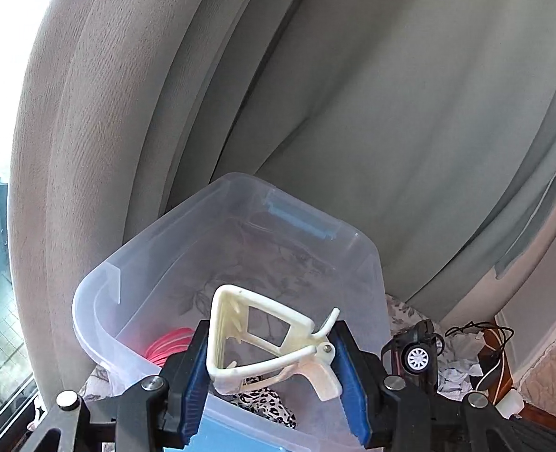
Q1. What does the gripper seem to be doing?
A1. Holding a white frame-like object over a bin

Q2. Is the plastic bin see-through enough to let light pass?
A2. Yes, it's translucent.

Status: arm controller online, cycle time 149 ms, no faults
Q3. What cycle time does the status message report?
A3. 149 ms

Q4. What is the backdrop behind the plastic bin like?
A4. Grey curtains hang behind the bin.

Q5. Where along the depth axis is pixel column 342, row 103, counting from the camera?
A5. 41.1 cm

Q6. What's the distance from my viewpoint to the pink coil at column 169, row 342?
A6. 24.1 cm

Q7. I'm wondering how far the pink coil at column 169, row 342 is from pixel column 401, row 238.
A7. 43.6 cm

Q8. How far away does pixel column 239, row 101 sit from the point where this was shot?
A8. 42.3 cm

